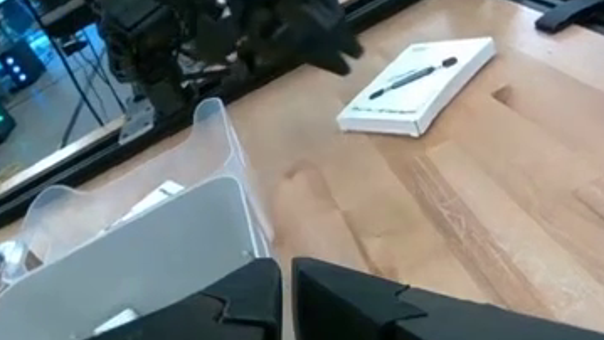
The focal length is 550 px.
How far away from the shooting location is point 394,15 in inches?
25.19

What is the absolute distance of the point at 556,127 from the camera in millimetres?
373

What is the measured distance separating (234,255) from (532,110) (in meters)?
0.23

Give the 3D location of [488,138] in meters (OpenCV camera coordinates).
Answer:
(0.125, -0.021, 0.393)

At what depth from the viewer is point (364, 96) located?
0.49m

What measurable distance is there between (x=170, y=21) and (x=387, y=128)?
323 millimetres

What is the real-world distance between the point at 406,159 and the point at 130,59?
1.248 feet

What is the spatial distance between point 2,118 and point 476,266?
466.8cm

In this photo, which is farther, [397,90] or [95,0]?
[95,0]

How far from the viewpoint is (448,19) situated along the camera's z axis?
57.4 centimetres

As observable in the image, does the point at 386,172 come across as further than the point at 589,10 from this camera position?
No

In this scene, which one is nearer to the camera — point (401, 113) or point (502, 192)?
point (502, 192)

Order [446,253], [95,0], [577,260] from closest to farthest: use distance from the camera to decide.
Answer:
[577,260]
[446,253]
[95,0]

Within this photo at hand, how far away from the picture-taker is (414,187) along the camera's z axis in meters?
0.38

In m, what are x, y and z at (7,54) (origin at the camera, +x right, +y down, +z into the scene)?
(-2.480, -0.977, 4.316)

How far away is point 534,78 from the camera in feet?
1.40

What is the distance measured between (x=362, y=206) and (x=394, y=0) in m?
0.34

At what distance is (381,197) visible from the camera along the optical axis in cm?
39.1

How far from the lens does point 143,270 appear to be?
13.96 inches

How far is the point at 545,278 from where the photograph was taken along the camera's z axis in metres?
0.29

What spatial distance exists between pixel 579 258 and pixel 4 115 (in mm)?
4744

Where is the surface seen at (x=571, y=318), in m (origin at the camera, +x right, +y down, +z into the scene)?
(0.121, 0.068, 0.263)

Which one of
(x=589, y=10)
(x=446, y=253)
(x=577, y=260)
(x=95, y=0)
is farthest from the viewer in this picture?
(x=95, y=0)
